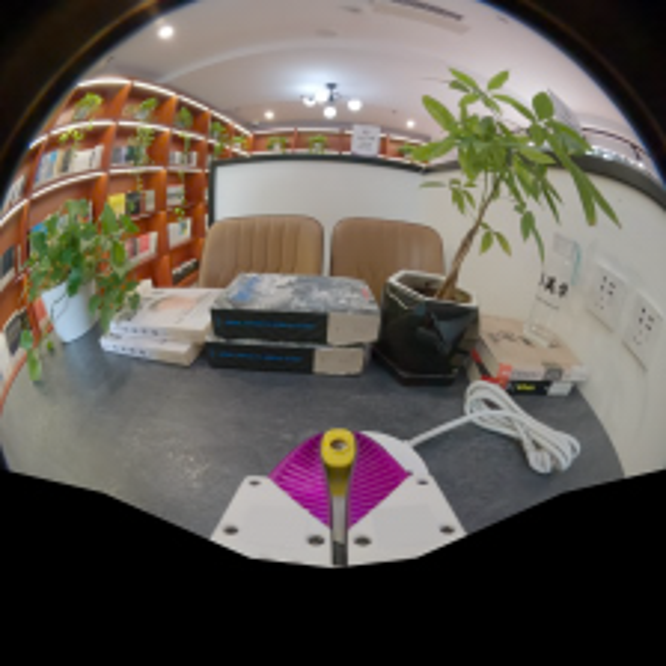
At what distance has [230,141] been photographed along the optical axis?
2870 mm

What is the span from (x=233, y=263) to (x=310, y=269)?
26.0 centimetres

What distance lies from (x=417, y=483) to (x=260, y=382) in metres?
0.250

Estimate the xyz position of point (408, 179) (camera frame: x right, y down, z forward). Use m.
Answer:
(0.392, -0.795, 1.150)

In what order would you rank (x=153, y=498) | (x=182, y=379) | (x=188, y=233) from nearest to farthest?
(x=153, y=498) → (x=182, y=379) → (x=188, y=233)

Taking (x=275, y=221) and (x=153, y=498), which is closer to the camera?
(x=153, y=498)

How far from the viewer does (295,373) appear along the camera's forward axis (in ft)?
1.070

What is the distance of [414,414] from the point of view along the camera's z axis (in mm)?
273

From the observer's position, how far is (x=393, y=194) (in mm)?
1193

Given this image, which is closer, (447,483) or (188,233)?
(447,483)

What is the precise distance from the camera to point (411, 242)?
0.828m

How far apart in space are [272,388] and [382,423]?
0.437ft

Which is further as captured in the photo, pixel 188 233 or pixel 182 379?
pixel 188 233

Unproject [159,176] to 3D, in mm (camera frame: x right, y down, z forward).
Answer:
(-1635, -1454, 1662)

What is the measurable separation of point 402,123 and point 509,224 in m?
3.947

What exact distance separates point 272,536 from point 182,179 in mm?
3358

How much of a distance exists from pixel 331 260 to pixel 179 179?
8.618 ft

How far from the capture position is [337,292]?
342mm

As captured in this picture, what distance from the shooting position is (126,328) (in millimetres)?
314

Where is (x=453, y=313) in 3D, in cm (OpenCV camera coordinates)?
(13.1, -2.0, 26.4)

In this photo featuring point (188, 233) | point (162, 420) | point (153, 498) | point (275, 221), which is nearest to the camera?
point (153, 498)

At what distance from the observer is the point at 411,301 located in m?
0.277

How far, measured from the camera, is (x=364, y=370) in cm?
33.8
